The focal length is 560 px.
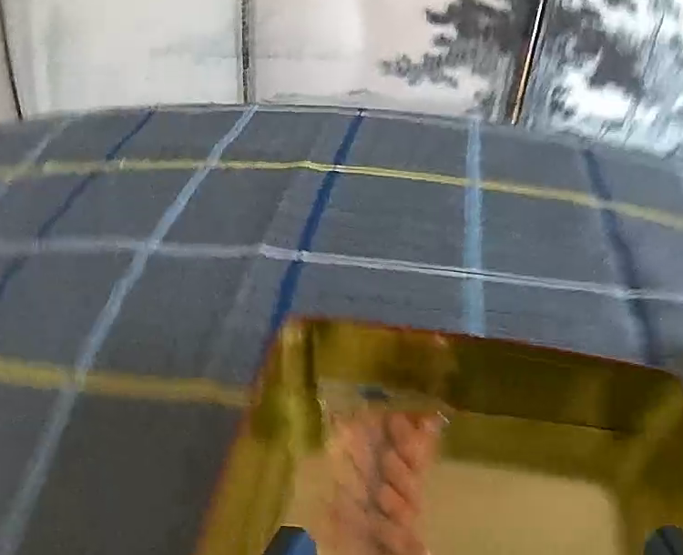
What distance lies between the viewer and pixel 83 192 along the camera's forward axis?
423mm

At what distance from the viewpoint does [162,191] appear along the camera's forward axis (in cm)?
41.6

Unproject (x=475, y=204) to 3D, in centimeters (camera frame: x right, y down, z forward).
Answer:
(9.5, -5.4, 39.7)

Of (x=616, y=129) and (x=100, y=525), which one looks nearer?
(x=100, y=525)

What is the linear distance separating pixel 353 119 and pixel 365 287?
0.777ft

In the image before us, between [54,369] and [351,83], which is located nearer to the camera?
[54,369]

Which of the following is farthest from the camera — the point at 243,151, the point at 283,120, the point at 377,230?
the point at 283,120

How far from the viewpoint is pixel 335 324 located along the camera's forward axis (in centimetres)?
22.9

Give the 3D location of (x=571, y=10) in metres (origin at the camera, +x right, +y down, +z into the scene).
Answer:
(0.343, -0.463, 0.806)

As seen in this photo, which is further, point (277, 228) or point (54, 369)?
point (277, 228)

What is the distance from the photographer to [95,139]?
49.8cm

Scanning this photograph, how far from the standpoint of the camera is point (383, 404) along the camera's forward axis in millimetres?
233

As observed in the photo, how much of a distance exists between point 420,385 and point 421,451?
0.105ft

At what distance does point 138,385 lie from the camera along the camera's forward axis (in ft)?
0.898

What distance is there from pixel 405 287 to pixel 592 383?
0.434 feet

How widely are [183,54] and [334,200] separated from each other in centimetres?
74.4

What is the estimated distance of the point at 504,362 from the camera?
0.223 metres

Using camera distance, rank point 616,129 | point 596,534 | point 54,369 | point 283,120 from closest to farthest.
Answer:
point 596,534, point 54,369, point 283,120, point 616,129

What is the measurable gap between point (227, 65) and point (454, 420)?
0.922 meters

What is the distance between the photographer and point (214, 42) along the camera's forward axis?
0.959 metres

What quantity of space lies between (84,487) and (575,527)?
223 mm

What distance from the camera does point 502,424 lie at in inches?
9.43

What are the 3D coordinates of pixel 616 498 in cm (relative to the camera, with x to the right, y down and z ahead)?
(12.0, 9.7, 21.4)
